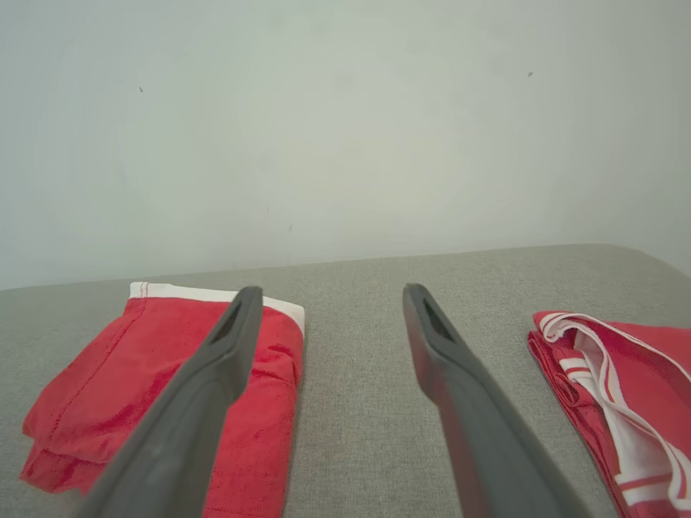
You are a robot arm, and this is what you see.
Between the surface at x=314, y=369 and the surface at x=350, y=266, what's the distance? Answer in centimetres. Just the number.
20

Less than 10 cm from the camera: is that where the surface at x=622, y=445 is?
Nope

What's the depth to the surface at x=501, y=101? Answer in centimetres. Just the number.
53

